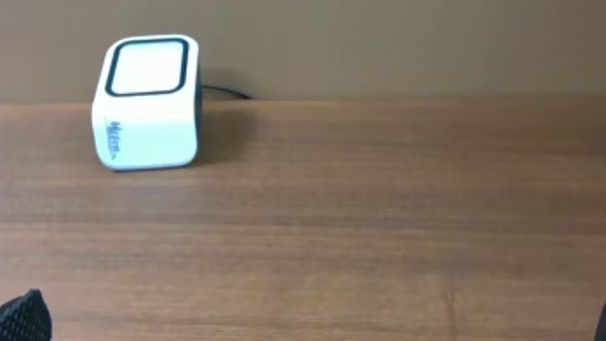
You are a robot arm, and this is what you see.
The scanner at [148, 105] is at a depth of 49.7 cm.
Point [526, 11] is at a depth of 56.7 cm.
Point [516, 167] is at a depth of 48.8 cm.
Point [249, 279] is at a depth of 38.7 cm.
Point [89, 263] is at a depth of 40.9 cm.
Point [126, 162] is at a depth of 51.2 cm.
